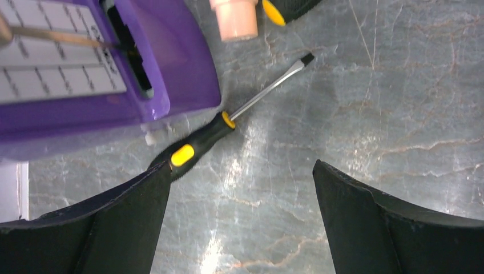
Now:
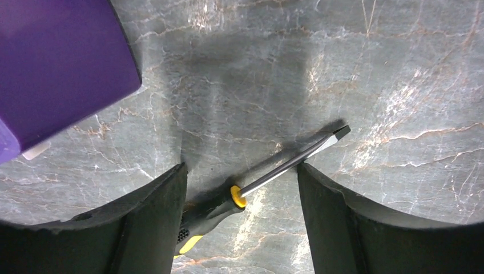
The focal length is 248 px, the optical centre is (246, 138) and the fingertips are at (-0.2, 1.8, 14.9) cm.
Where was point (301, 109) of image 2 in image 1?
[329, 122]
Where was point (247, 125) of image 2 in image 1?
[290, 133]
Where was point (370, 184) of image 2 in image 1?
[396, 192]
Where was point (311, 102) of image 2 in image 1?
[337, 116]
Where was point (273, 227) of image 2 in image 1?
[311, 231]
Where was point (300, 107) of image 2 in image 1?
[329, 119]
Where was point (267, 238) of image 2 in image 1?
[306, 244]
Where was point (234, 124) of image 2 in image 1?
[280, 132]
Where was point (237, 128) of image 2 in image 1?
[282, 135]
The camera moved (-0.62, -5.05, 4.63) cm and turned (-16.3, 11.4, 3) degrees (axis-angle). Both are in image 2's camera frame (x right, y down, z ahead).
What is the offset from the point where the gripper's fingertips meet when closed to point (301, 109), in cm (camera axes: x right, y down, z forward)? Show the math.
In image 1: (329, 122)
Lens distortion: small
Corrected for the turn = (329, 122) rotated by (16.3, -11.4, -3) degrees = (277, 47)
Disparity in y = 47 - 109 = -62 px
Pixels from centre = 47 - 138 = -91 px
Depth = (focal length * move down - pixels from centre * move ahead) / disparity = (248 * (-5.05) - (-91) * 4.63) / (-62) = (-1252.4 - (-421.33)) / (-62) = -831.07 / (-62) = 13.4 cm
Right of the camera = (x - centre x) * depth / focal length = (301 - 246) * 13.4 / 248 = 3.0 cm
Down from the camera = (y - centre y) * depth / focal length = (109 - 138) * 13.4 / 248 = -1.6 cm
From the fingertips = (right, down, depth) - fingertips = (3.0, -1.6, 13.4) - (-0.2, 1.8, 14.9) = (3.2, -3.4, -1.5) cm
Would the fingertips close on that exact spot? no
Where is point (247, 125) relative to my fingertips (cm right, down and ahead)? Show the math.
In image 1: (290, 133)
Lens distortion: small
Corrected for the turn = (290, 133) rotated by (16.3, -11.4, -3) degrees = (239, 59)
Disparity in y = 59 - 125 = -66 px
Pixels from centre = 59 - 138 = -79 px
Depth = (focal length * move down - pixels from centre * move ahead) / disparity = (248 * (-5.05) - (-79) * 4.63) / (-66) = (-1252.4 - (-365.77)) / (-66) = -886.63 / (-66) = 13.4 cm
Right of the camera = (x - centre x) * depth / focal length = (247 - 246) * 13.4 / 248 = 0.1 cm
Down from the camera = (y - centre y) * depth / focal length = (125 - 138) * 13.4 / 248 = -0.7 cm
From the fingertips = (right, down, depth) - fingertips = (0.1, -0.7, 13.4) - (-0.2, 1.8, 14.9) = (0.3, -2.5, -1.5) cm
Would the fingertips close on that exact spot? no
